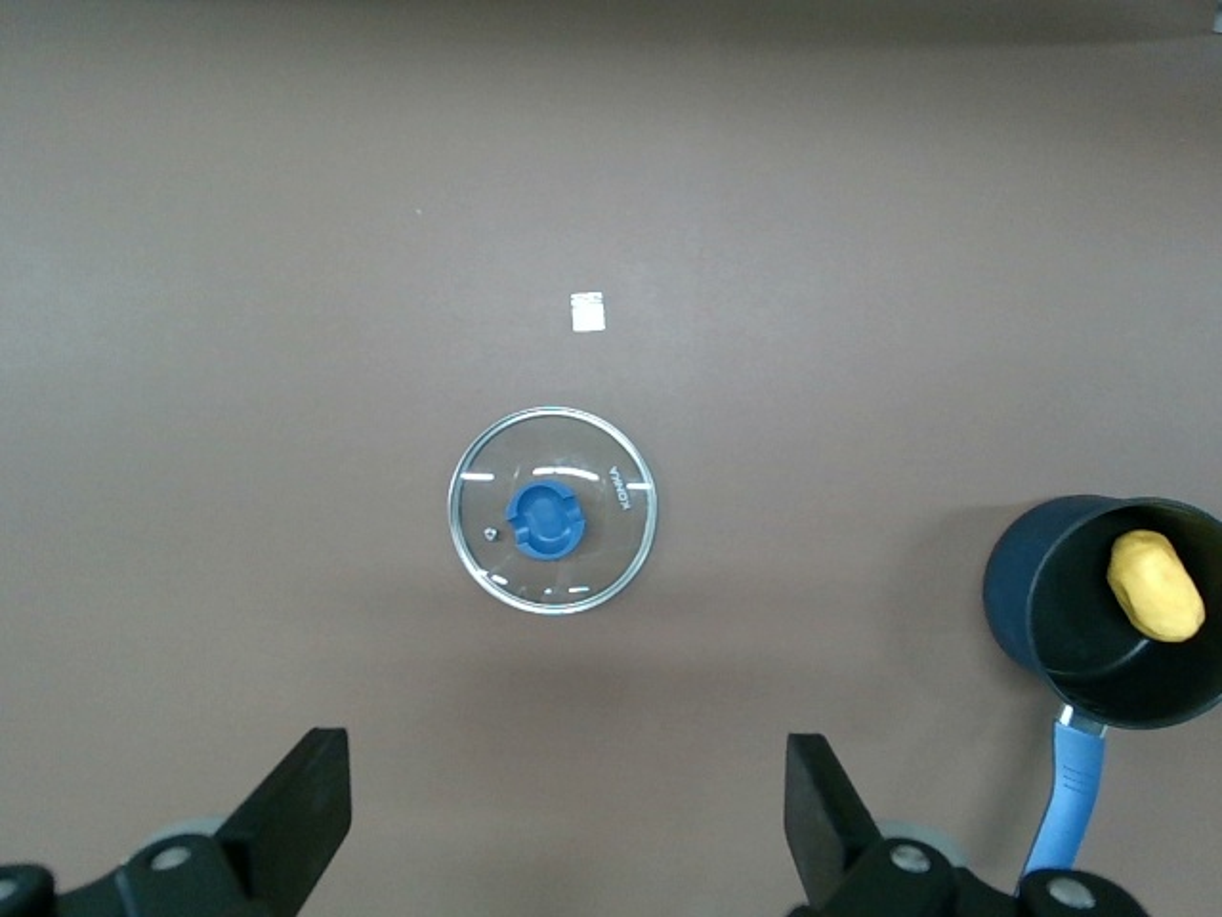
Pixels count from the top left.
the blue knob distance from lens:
56.5 centimetres
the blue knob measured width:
5.1 centimetres
